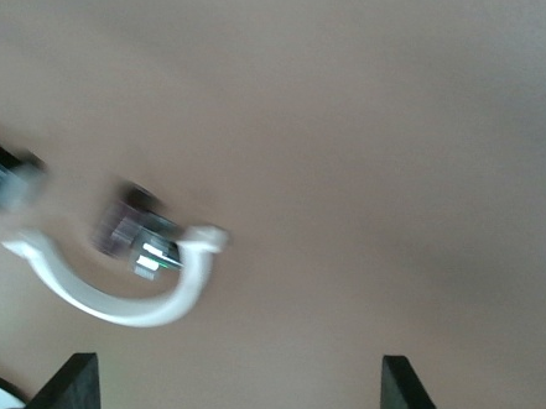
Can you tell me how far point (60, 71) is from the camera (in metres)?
0.358

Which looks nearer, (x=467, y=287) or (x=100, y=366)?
(x=467, y=287)

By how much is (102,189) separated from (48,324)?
19.2 centimetres

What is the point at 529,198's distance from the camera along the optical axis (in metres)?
0.342

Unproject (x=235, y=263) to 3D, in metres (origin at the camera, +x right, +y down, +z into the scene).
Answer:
(-0.032, 0.052, 0.417)

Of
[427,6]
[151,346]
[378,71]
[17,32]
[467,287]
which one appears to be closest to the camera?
[427,6]

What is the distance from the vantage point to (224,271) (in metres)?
0.425

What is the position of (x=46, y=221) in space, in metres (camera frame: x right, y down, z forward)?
(-0.206, 0.016, 0.433)

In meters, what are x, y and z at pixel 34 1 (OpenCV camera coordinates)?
(-0.169, -0.144, 0.335)

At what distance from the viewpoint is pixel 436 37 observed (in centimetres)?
30.1

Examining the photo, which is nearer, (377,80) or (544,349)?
(377,80)

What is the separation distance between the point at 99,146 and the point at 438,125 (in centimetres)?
25.9

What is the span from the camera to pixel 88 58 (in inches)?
13.73

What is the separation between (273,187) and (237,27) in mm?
121

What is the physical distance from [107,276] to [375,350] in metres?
0.260

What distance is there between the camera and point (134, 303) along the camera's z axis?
46.1cm

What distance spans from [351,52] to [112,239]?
24.1cm

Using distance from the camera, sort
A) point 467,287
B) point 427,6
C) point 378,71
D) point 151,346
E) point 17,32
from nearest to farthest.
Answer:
1. point 427,6
2. point 378,71
3. point 17,32
4. point 467,287
5. point 151,346

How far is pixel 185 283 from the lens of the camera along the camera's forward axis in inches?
16.43

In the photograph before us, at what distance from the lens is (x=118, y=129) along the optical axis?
1.226ft

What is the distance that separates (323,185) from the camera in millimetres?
366

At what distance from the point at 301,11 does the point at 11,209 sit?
0.314 metres

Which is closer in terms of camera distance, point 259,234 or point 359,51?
point 359,51
